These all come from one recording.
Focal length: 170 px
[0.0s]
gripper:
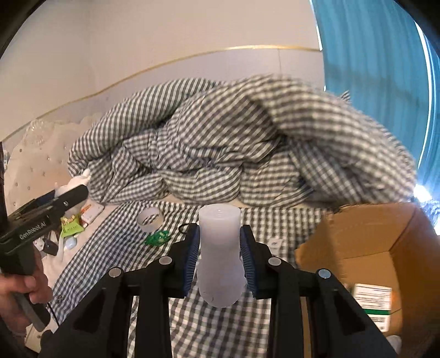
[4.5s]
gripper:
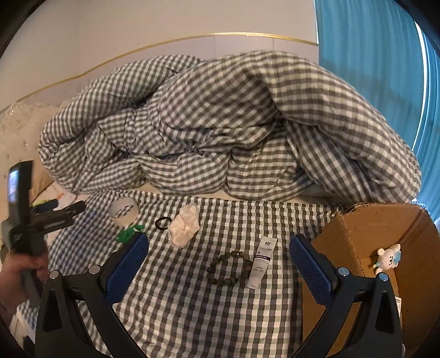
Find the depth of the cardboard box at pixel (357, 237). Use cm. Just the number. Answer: 20.4
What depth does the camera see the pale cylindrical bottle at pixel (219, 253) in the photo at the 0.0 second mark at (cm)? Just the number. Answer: 11.8
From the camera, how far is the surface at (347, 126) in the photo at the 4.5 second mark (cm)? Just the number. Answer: 19.6
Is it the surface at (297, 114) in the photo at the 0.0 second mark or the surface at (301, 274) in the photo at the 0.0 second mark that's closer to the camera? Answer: surface at (301, 274) in the photo at the 0.0 second mark
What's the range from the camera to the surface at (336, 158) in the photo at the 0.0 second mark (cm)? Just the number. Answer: 27.3
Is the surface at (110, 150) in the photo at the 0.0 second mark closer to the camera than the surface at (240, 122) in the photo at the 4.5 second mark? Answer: no
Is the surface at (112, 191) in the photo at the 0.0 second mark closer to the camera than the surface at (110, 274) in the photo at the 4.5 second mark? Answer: no
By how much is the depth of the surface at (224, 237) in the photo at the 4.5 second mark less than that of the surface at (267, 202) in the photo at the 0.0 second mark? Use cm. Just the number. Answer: 10.8
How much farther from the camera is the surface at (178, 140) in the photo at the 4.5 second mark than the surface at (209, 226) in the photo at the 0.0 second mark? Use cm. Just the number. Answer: 27.6
